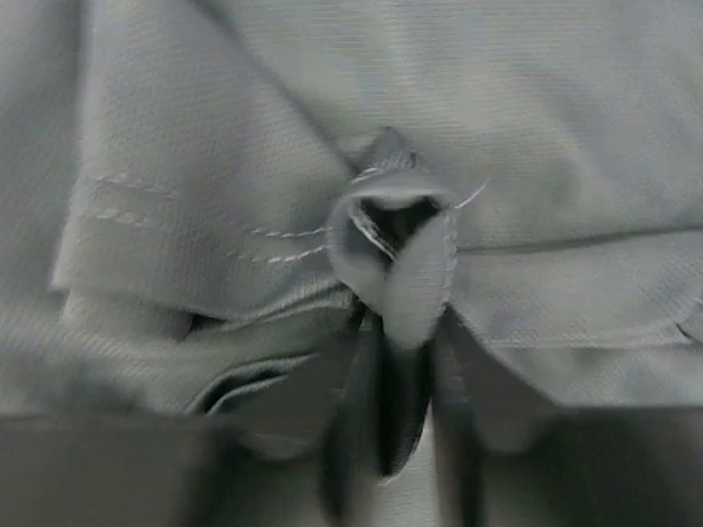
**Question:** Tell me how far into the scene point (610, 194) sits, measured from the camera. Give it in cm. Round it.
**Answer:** Approx. 16 cm

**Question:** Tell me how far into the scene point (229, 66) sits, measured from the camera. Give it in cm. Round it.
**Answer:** Approx. 13 cm

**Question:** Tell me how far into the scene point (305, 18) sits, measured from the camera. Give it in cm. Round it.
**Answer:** Approx. 14 cm

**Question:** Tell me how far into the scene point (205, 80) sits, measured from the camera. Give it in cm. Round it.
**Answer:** Approx. 13 cm

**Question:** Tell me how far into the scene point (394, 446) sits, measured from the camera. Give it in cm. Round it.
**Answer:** Approx. 14 cm

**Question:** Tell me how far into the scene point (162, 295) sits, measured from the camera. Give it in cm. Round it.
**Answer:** Approx. 14 cm

